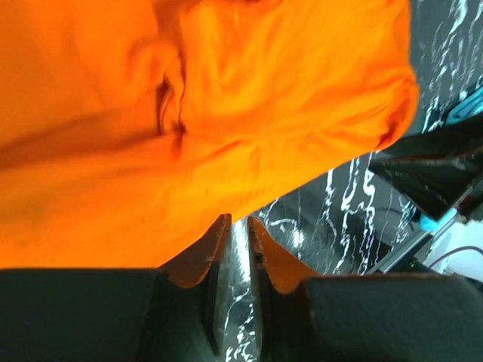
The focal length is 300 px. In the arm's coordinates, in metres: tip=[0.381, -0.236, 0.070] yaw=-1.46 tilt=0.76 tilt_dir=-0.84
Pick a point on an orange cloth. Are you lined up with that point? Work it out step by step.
Orange cloth: pixel (121, 165)
Where the gripper would land, going straight down: (193, 188)
Error right in the picture ≈ -0.040 m
Error up in the picture ≈ 0.025 m
Picture right, in the arm's axes = (cos(yaw), sin(yaw)) = (cos(-1.46), sin(-1.46)) = (0.111, -0.994)
Picture up, in the arm's axes = (-sin(yaw), cos(yaw)) = (0.994, 0.111)
Move = error right × picture right + error up × picture up = -0.040 × (0.111, -0.994) + 0.025 × (0.994, 0.111) = (0.020, 0.043) m
Goal = tip + move = (0.381, -0.236) + (0.020, 0.043) = (0.401, -0.193) m
Distance to move = √(0.020² + 0.043²) = 0.047 m
Lined up (within 0.02 m)? 0.047 ≥ 0.02, so no
